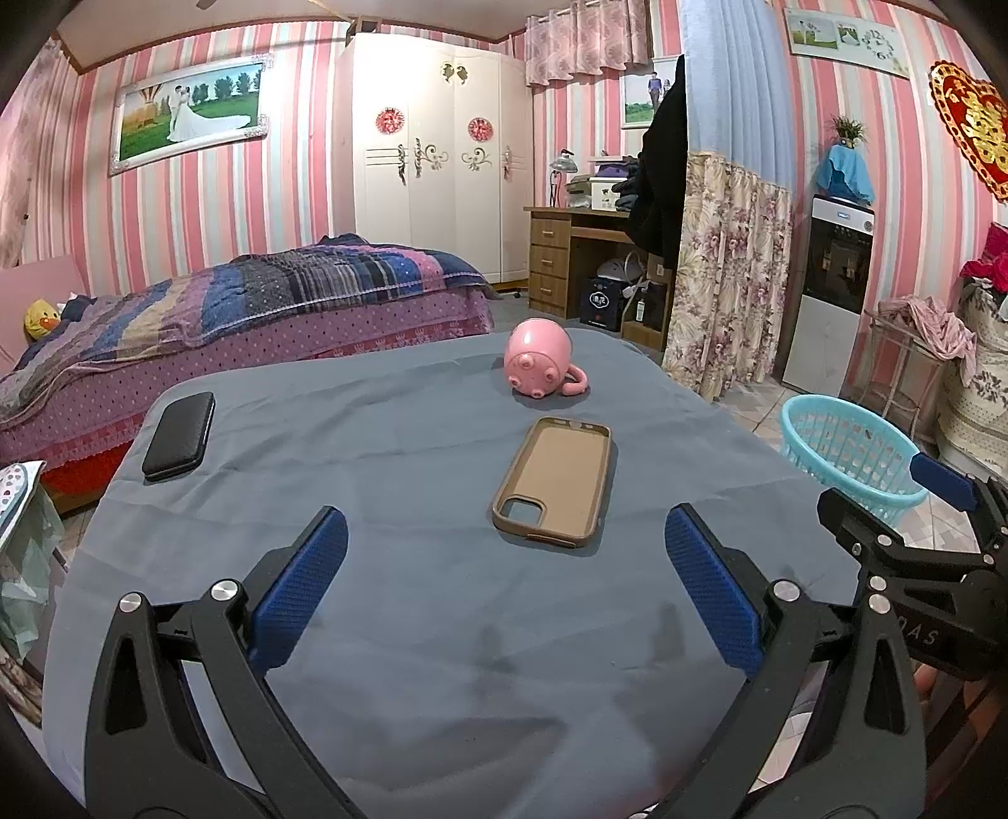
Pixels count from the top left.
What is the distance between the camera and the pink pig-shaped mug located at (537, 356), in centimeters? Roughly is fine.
approximately 42 cm
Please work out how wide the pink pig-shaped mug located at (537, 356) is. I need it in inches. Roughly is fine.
approximately 3 in
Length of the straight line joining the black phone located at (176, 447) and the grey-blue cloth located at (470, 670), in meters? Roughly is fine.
approximately 0.37 m
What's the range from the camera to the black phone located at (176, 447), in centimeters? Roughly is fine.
approximately 31 cm
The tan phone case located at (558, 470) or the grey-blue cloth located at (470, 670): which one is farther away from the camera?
the tan phone case
